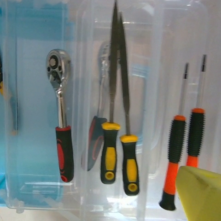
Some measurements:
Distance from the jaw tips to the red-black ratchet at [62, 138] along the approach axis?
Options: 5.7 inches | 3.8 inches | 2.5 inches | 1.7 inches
3.8 inches

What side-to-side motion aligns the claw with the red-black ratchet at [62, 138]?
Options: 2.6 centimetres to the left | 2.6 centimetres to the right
2.6 centimetres to the left

